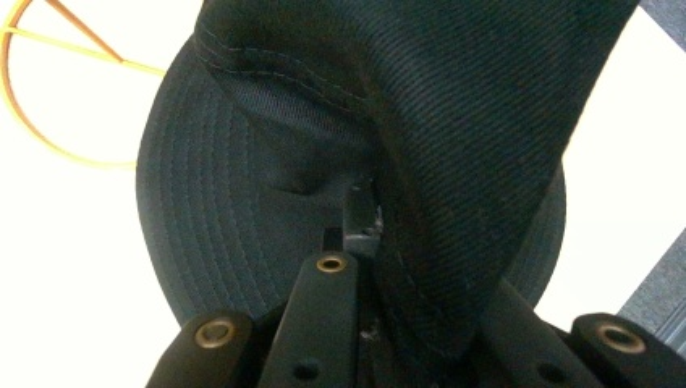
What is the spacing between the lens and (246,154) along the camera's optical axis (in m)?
0.15

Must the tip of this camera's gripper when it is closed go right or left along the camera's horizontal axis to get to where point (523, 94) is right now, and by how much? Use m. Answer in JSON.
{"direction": "right", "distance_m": 0.019}

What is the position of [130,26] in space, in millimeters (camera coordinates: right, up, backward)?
(-158, 124, -259)

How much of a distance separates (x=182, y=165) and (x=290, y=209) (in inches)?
2.02

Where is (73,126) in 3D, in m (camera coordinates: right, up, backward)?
(-0.192, 0.048, -0.250)

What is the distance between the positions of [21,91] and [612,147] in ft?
1.51

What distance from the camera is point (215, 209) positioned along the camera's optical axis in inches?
5.87

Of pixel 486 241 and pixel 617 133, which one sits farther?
pixel 617 133

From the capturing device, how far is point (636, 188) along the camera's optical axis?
0.978 ft

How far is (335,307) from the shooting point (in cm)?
6.4

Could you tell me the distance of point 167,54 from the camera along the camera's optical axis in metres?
0.26

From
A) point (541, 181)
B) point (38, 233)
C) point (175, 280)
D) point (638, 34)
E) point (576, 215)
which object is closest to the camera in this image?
point (541, 181)

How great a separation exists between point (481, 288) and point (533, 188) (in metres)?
0.02

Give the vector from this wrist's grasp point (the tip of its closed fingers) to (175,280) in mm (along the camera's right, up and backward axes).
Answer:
(-77, -29, -31)

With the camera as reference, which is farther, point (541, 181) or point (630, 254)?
point (630, 254)

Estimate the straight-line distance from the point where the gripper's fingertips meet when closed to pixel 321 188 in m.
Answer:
0.04

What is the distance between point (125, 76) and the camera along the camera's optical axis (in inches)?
10.08

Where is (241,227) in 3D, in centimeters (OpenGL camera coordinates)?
(-4.2, -1.4, -14.8)

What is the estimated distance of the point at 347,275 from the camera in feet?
0.24

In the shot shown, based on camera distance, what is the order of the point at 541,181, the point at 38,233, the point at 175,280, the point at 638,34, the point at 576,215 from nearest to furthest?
the point at 541,181 < the point at 175,280 < the point at 38,233 < the point at 576,215 < the point at 638,34

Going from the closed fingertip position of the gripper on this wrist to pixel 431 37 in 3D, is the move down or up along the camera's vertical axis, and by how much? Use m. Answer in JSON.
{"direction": "up", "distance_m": 0.032}

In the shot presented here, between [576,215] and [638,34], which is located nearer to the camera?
[576,215]

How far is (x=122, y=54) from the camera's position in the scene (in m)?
0.26

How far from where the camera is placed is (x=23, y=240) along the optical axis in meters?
0.24

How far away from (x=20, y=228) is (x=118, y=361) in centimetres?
11.4

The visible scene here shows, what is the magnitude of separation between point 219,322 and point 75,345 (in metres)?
0.25

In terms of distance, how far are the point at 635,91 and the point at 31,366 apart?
20.22 inches
